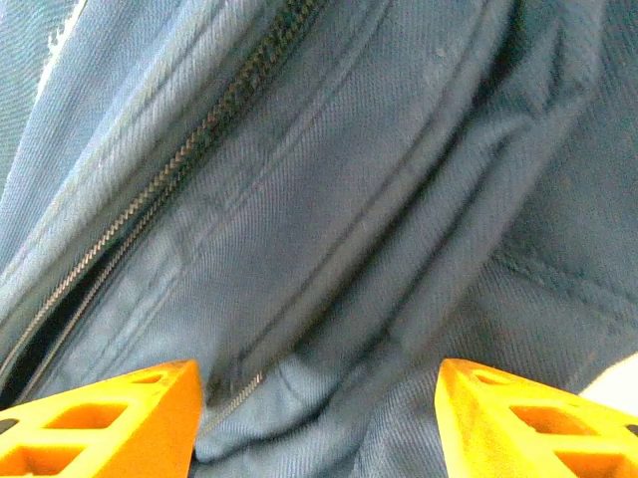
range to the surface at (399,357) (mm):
88
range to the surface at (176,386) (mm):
80
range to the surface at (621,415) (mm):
66
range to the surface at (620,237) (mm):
76
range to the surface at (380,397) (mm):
90
